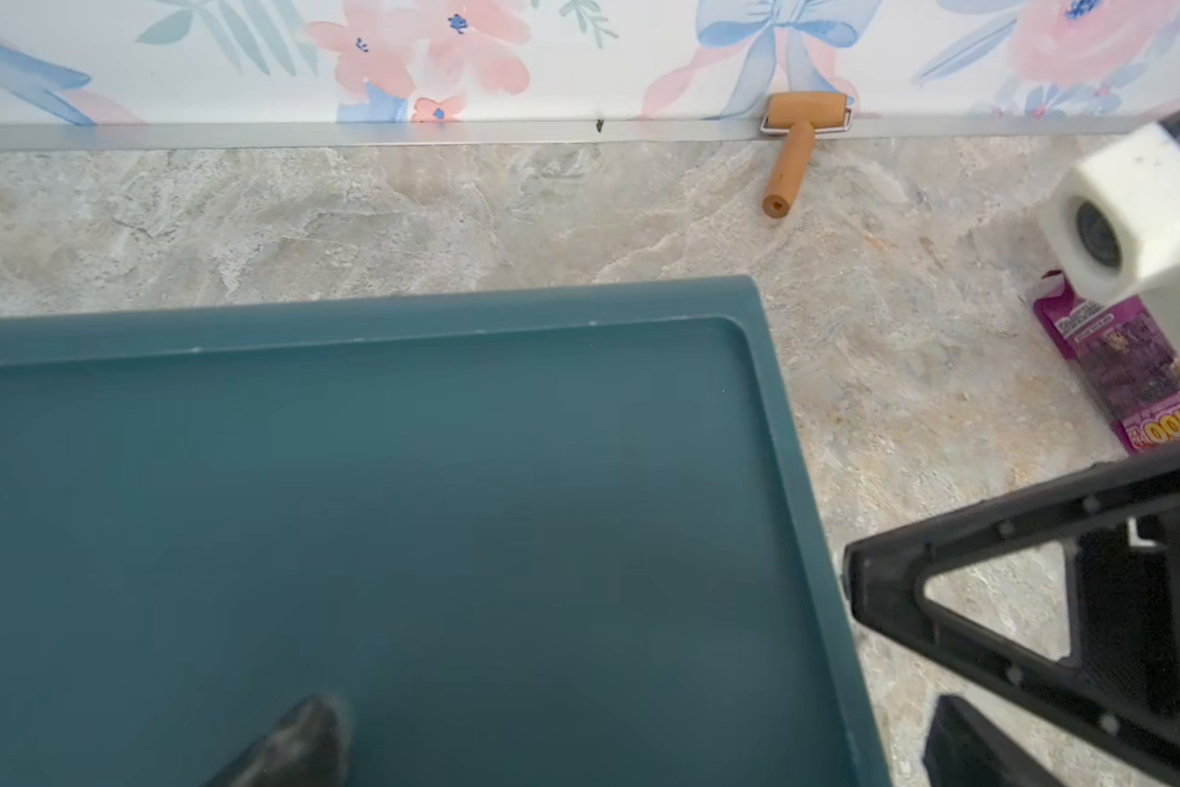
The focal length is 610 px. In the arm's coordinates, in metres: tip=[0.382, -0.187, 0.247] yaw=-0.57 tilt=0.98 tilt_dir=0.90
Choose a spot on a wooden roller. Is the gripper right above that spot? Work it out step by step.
Wooden roller: at (798, 137)
Spot straight below the gripper: (629, 720)
Gap right in the image ≈ 0.153 m
Gap up in the image ≈ 0.370 m
Image right, in the arm's axes = (cos(yaw), sin(yaw)) = (cos(-0.57), sin(-0.57)) = (0.842, -0.540)
Image up, in the arm's axes = (-sin(yaw), cos(yaw)) = (0.540, 0.842)
Move = gap right × image right + gap up × image up = 0.153 × (0.842, -0.540) + 0.370 × (0.540, 0.842) = (0.329, 0.229) m
New position = tip + move = (0.382, -0.187) + (0.329, 0.229) = (0.711, 0.042) m
Length of the move = √(0.329² + 0.229²) = 0.401 m
Lined up (within 0.02 m)? 0.401 ≥ 0.02, so no
